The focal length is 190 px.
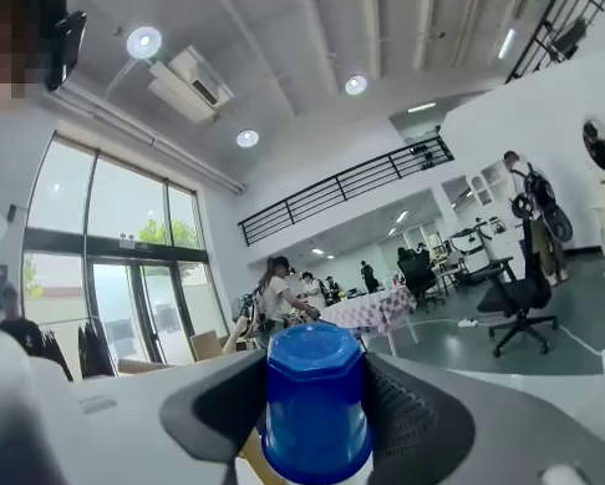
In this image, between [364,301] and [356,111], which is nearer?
[364,301]

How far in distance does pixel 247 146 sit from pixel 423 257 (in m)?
5.048

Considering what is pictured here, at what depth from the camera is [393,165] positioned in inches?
176.03

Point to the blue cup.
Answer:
[316, 405]

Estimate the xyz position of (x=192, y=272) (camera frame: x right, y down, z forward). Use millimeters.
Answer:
(-2425, 620, 3807)

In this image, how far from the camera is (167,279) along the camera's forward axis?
315.4 cm

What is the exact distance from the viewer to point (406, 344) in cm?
189.4

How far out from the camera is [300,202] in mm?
5088

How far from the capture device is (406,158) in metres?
4.485

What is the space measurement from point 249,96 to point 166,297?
497.2cm

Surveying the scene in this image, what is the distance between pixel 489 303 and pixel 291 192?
4898 mm

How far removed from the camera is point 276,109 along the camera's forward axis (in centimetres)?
481.2

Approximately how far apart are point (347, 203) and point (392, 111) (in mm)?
3375

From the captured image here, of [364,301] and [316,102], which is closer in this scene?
[364,301]

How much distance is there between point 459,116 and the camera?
9.593 ft

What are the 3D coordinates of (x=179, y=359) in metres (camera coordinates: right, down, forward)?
(-2.105, 1.915, 2.534)

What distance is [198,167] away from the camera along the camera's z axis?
4372 millimetres

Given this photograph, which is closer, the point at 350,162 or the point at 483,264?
the point at 483,264
